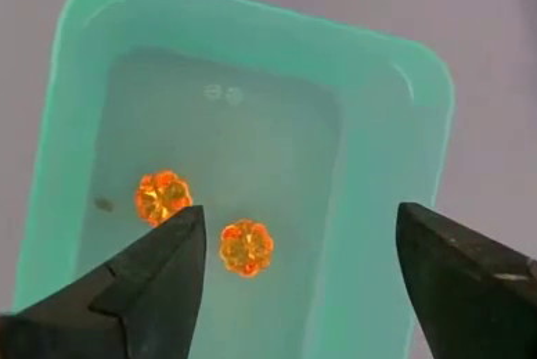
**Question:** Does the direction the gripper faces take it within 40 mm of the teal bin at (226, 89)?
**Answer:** yes

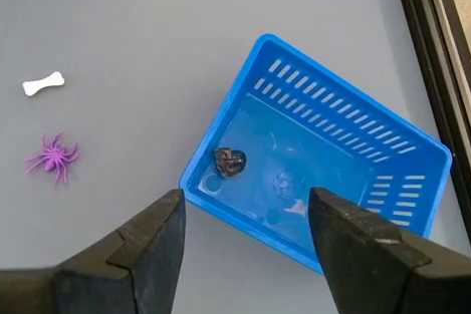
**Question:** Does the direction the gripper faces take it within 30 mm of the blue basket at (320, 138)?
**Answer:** no

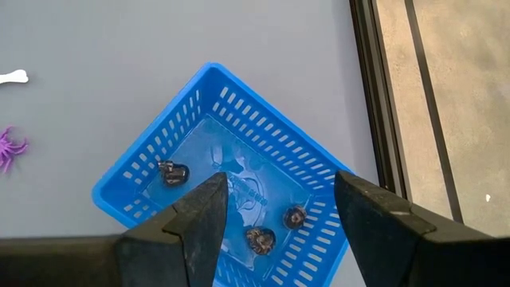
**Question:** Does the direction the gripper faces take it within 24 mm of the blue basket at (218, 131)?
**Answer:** no

